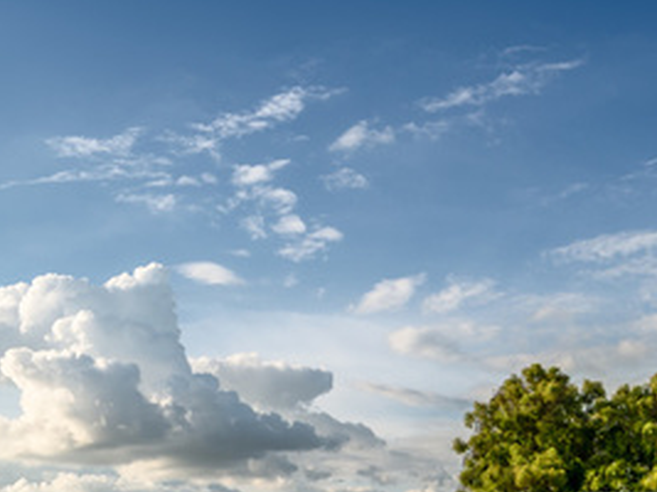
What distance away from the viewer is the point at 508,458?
53.5 m

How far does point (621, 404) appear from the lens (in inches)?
2062

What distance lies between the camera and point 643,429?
1958 inches

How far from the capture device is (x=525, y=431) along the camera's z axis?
52.8 m

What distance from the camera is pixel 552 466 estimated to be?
4977 centimetres

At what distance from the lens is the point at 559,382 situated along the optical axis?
172 ft

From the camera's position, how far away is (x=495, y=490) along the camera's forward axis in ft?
172

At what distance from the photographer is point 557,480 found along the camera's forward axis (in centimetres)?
5034
